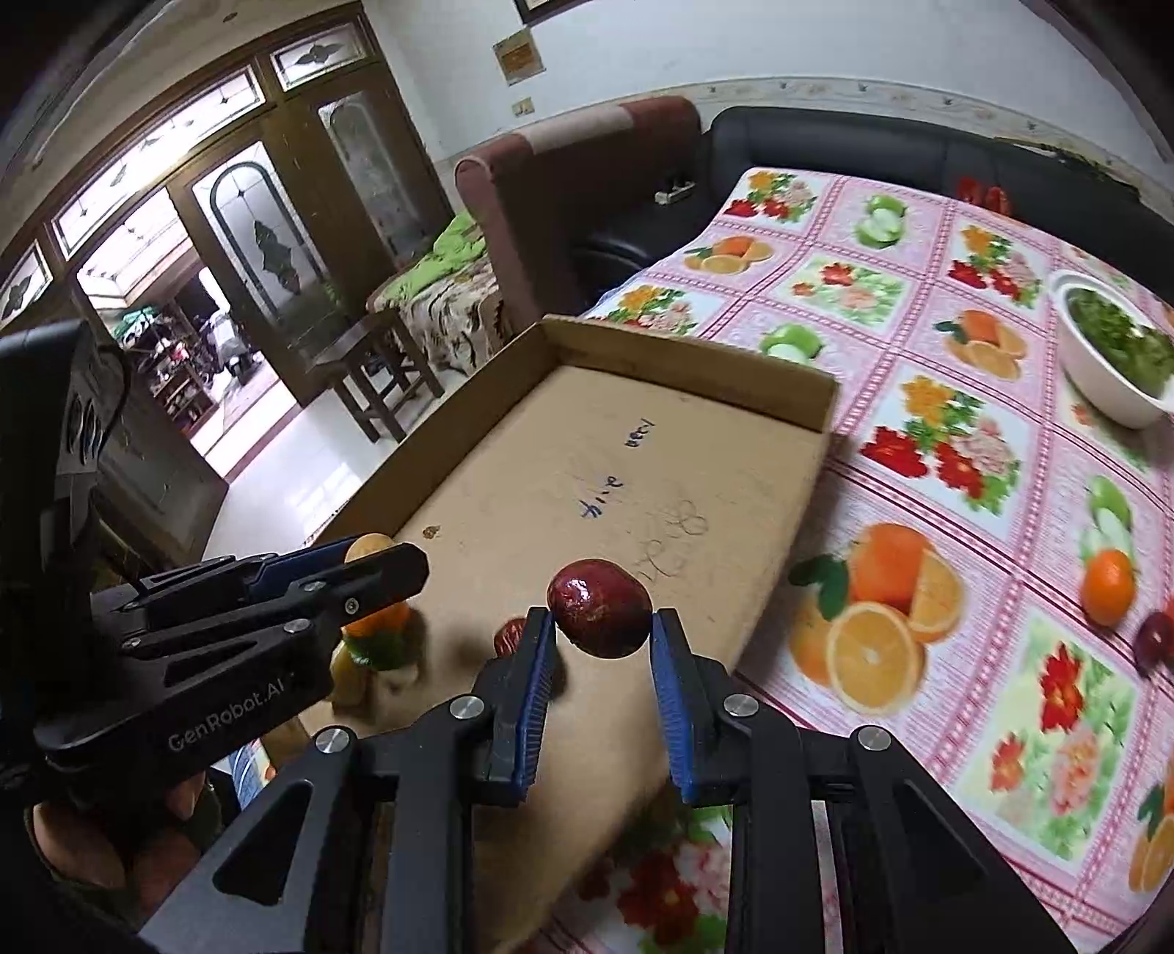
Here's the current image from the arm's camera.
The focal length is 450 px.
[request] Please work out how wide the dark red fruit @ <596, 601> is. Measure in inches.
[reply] 1.2 in
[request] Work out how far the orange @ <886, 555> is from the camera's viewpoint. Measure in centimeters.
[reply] 17.3 cm
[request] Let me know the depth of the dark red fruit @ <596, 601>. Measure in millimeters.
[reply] 114 mm
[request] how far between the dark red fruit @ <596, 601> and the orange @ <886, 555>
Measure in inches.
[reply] 5.6 in
